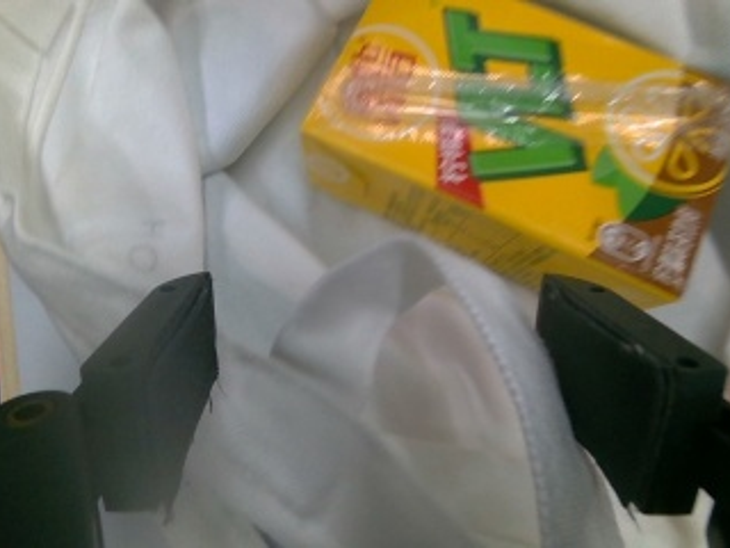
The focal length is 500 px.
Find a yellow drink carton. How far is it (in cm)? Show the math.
Position in the image: (514, 131)
Edges: (337, 65), (709, 216)
Span in the image = √((709 - 337)² + (216 - 65)²) = 401 px
Real span ≈ 10.6 cm
Distance from the camera = focal length × real span / span in the image = 500 × 10.6 / 401 = 13.2 cm
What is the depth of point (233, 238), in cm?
16.6
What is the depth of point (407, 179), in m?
0.135
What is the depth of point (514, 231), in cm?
13.1
